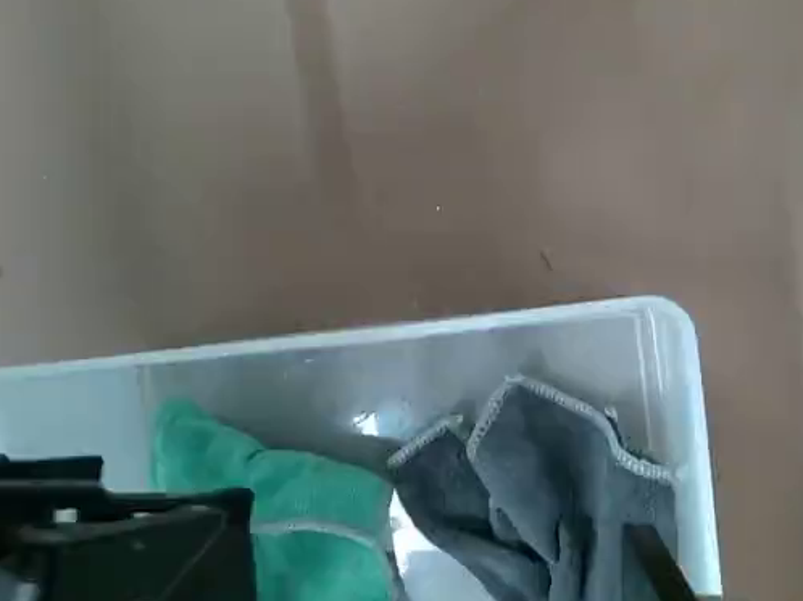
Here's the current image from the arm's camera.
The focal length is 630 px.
Input: Follow the gripper's pointing line: does it get within 4 cm of the green cloth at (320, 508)?
Output: Nope
Input: The green cloth — how far ahead of the fingertips along the approach axis? Use a full sentence.
Output: Depth-wise, along the approach, the green cloth lies in front of the fingers by 13.0 cm.
